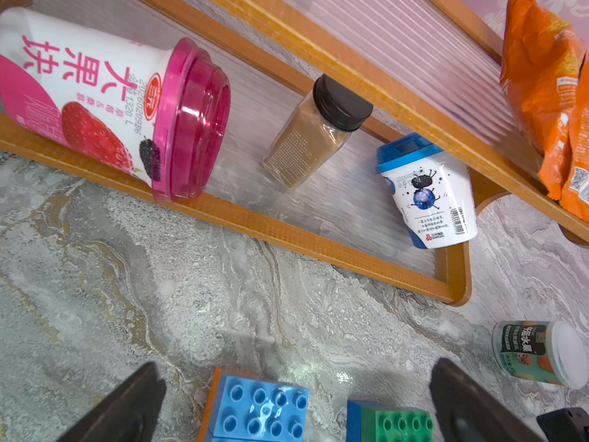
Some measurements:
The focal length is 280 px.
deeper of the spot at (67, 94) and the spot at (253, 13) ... The spot at (67, 94)
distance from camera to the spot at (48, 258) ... 191 mm
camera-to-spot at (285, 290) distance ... 261 mm
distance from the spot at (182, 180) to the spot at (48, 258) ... 106 mm
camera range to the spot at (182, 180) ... 180 mm
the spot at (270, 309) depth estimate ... 250 mm
